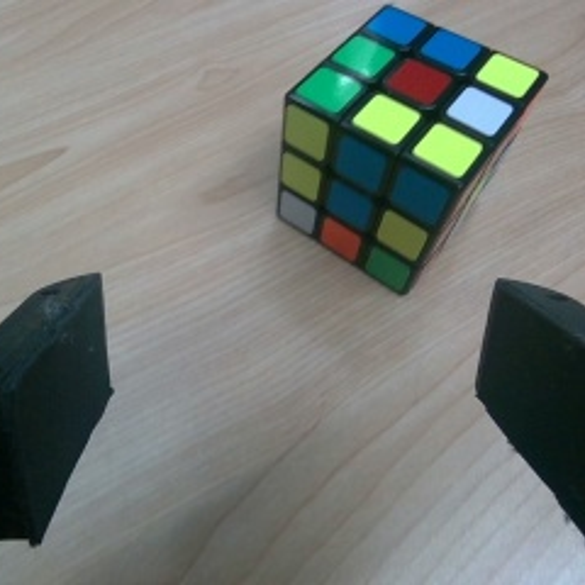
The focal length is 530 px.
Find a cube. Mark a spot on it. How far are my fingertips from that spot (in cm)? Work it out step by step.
Where the fingertips would meet: pixel (291, 328), depth ≈ 11.4 cm
Cube: pixel (410, 145), depth ≈ 13.9 cm
Forward = object depth - fingertip depth = 13.9 - 11.4 = 2.5 cm
Right of the fingertips ≈ 3.4 cm
Down from the fingertips ≈ -4.7 cm
Distance = √(forward² + right² + down²) = √(2.5² + 3.4² + (-4.7)²) = 6.3 cm
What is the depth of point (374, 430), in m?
0.159
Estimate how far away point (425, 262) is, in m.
0.166
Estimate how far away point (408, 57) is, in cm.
15.6
